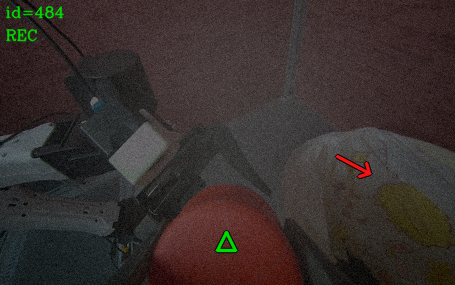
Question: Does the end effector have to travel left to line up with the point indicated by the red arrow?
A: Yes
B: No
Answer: B: No

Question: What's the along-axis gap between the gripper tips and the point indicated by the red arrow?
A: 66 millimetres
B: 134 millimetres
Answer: B: 134 millimetres

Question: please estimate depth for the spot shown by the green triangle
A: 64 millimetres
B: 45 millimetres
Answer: A: 64 millimetres

